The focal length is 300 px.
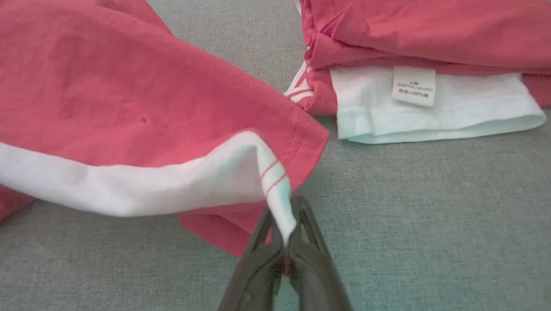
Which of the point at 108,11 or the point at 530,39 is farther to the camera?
the point at 530,39

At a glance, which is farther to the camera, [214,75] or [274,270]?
[214,75]

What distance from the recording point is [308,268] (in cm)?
7.0

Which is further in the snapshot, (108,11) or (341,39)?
(341,39)

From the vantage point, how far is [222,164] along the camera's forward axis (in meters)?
0.104

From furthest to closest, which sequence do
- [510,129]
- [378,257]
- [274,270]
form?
[510,129], [378,257], [274,270]

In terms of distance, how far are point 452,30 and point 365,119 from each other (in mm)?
76

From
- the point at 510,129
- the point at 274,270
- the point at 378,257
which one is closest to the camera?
the point at 274,270

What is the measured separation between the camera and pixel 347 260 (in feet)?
0.467

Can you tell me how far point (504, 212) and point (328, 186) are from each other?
0.094 metres

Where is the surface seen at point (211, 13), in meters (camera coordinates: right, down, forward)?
(-0.058, -0.130, 0.288)

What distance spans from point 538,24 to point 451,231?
158 mm

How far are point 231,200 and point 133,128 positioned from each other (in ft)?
0.239

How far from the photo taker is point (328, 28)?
19.7 centimetres

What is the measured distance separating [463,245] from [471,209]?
0.021m

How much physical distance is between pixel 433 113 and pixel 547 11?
4.92 inches

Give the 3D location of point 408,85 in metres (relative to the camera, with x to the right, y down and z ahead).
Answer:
(0.082, -0.043, 0.186)

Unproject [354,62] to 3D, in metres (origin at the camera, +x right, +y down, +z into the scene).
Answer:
(0.050, -0.059, 0.195)

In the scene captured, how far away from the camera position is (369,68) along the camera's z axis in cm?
19.6

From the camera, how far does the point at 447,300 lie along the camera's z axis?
0.130 metres

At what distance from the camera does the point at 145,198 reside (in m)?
0.114

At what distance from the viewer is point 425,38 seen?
0.585 feet

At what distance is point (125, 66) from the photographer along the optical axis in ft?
0.509
